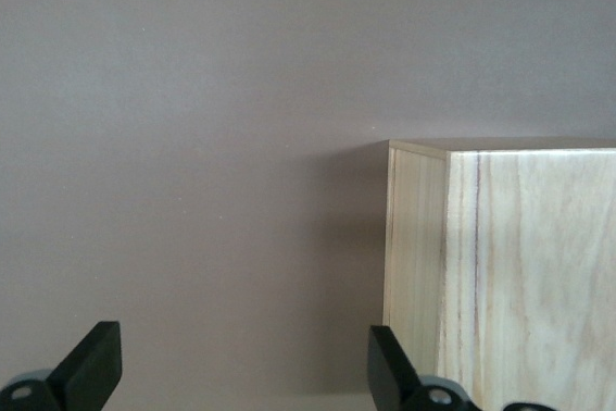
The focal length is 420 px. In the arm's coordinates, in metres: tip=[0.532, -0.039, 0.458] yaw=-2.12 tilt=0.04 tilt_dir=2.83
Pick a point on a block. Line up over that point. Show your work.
Block: at (501, 245)
Going straight down, the gripper lands at: (262, 192)
Gap right in the image ≈ 0.243 m
Gap up in the image ≈ -0.032 m
Image right, in the arm's axes = (cos(yaw), sin(yaw)) = (cos(-2.12), sin(-2.12)) = (-0.522, -0.853)
Image up, in the arm's axes = (-sin(yaw), cos(yaw)) = (0.853, -0.522)
Move = gap right × image right + gap up × image up = 0.243 × (-0.522, -0.853) + (-0.032) × (0.853, -0.522) = (-0.154, -0.191) m
New position = tip + move = (0.532, -0.039) + (-0.154, -0.191) = (0.378, -0.230) m
Distance to move = √((-0.154)² + (-0.191)²) = 0.245 m
Lined up before moving (within 0.02 m)? 0.245 ≥ 0.02, so no
